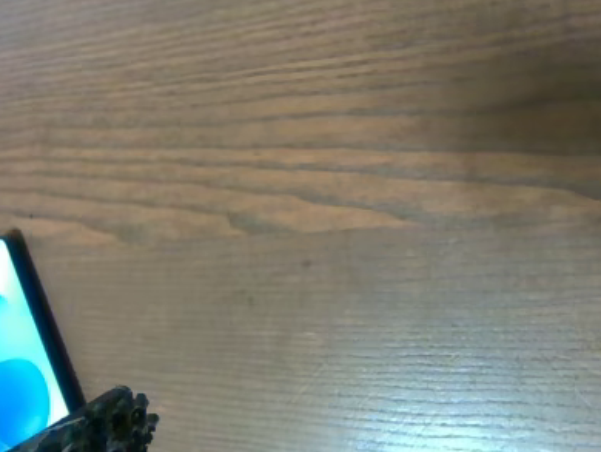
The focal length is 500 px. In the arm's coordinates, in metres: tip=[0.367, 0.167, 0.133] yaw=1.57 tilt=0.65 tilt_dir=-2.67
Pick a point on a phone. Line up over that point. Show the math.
Phone: at (26, 392)
Where the gripper would land: (474, 353)
Gap right in the picture ≈ -0.269 m
Gap up in the picture ≈ -0.034 m
Picture right, in the arm's axes = (cos(yaw), sin(yaw)) = (cos(1.57), sin(1.57)) = (0.001, 1.000)
Picture up, in the arm's axes = (-sin(yaw), cos(yaw)) = (-1.000, 0.001)
Move = gap right × picture right + gap up × picture up = -0.269 × (0.001, 1.000) + (-0.034) × (-1.000, 0.001) = (0.034, -0.269) m
New position = tip + move = (0.367, 0.167) + (0.034, -0.269) = (0.401, -0.102) m
Distance to move = √(0.034² + (-0.269)²) = 0.271 m
Lined up to begin with (within 0.02 m)? 0.271 ≥ 0.02, so no
